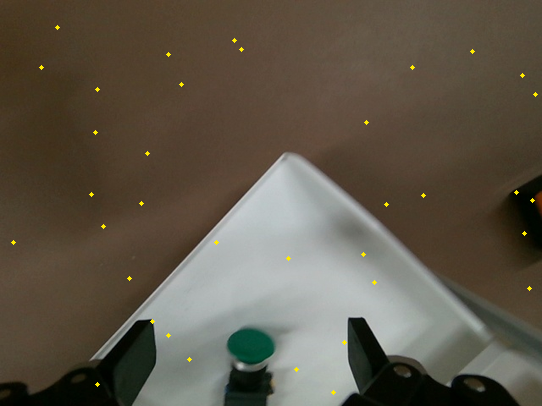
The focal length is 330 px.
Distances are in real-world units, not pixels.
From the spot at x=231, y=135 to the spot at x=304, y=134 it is 7.6 cm.
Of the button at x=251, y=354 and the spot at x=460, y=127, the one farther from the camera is the spot at x=460, y=127.
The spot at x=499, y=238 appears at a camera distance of 36.6 cm.
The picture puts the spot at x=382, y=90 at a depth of 33.9 cm.
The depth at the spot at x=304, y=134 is 34.2 cm.
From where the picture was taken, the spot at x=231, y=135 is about 33.8 cm away.
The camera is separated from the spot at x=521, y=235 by 36.6 cm.
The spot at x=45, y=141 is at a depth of 32.9 cm.
